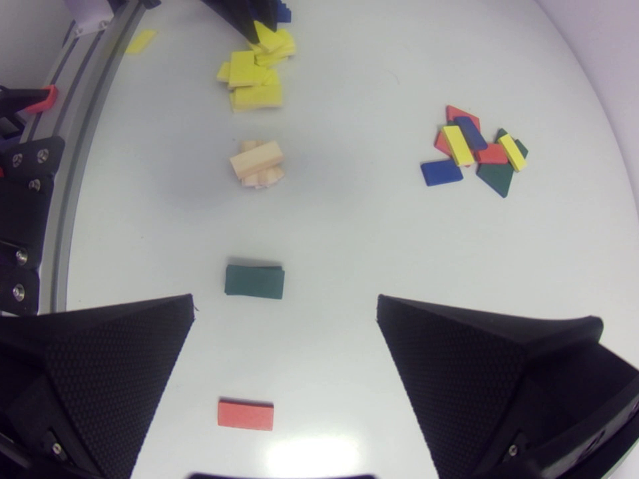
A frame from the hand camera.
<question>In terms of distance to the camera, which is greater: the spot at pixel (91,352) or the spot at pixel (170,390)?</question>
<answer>the spot at pixel (170,390)</answer>
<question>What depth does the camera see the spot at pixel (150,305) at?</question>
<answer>about 8cm</answer>
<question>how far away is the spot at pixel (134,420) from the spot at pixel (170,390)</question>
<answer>about 16cm</answer>
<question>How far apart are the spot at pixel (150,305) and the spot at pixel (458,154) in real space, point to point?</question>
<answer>about 28cm</answer>
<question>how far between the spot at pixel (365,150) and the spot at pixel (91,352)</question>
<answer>about 25cm</answer>
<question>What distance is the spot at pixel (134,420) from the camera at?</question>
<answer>about 6cm</answer>
